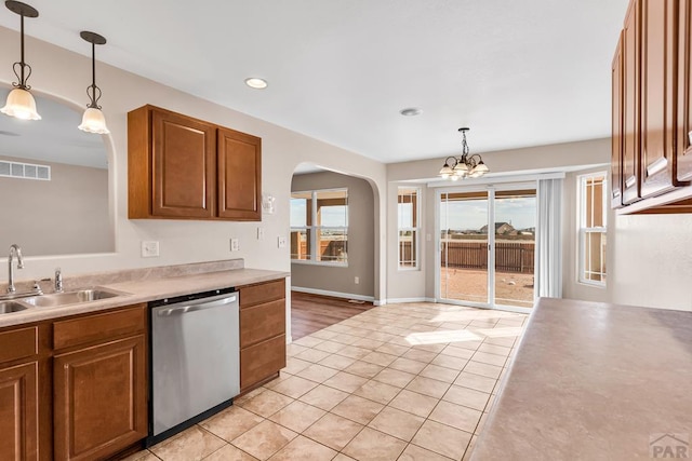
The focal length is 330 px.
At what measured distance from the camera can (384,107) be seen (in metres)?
3.18

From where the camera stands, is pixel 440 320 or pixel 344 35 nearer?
pixel 344 35

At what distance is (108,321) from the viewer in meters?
1.79

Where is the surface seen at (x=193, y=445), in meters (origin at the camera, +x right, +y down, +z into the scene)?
(-0.94, 1.33, 2.05)

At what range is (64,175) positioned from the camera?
17.9ft

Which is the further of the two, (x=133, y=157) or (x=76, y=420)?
(x=133, y=157)

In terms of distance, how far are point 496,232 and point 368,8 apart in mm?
4476

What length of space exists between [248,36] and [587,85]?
2.61m

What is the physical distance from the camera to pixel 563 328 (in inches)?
57.7

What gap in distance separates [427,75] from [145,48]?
1949mm

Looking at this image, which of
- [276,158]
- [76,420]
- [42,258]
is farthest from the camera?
[276,158]

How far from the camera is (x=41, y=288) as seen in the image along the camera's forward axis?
2.01 meters

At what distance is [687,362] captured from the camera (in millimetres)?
1087

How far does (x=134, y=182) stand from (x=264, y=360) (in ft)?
5.55

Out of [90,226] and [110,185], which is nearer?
[110,185]

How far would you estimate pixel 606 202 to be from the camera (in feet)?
14.1

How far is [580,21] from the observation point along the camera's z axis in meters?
1.85

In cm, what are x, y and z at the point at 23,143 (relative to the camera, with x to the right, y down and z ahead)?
(-411, -112, 423)

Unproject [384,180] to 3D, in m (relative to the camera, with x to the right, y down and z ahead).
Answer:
(0.67, -0.87, 5.82)

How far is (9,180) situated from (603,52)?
7.17m

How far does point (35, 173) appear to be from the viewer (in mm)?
5117

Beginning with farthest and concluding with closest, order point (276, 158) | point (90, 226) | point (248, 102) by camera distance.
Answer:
point (90, 226) → point (276, 158) → point (248, 102)

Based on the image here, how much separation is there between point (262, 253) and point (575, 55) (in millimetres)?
3079
